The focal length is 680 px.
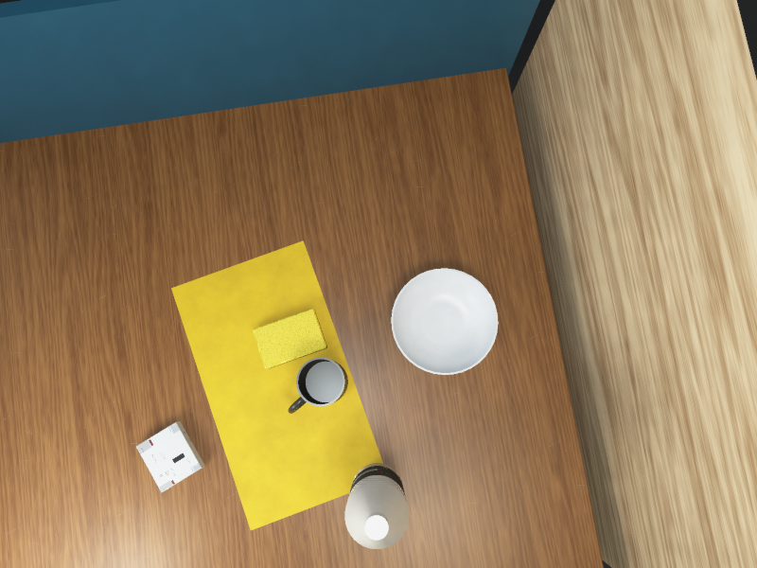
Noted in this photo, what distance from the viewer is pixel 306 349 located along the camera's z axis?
3.843 feet

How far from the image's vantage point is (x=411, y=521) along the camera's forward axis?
115.4 centimetres

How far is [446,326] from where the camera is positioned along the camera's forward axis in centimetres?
119.7

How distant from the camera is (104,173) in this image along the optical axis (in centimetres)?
124.3

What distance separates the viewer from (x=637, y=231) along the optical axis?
91.6 centimetres

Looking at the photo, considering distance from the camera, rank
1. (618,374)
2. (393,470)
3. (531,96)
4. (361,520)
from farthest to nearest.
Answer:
(531,96)
(393,470)
(618,374)
(361,520)

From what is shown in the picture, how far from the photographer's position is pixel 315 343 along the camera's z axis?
3.848ft

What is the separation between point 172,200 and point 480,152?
1.861ft

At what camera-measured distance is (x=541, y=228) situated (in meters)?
1.384

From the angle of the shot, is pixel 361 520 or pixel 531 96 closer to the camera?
pixel 361 520

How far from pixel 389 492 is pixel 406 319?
0.348 metres

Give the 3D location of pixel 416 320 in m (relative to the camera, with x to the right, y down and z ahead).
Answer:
(0.068, 0.064, 1.198)

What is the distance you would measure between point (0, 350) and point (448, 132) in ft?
2.921

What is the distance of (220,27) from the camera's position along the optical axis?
0.986 meters

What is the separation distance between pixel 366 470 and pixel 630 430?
41.9cm

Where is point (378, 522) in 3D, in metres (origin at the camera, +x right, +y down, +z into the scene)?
(-0.001, 0.299, 0.854)

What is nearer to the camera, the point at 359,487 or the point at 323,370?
the point at 359,487
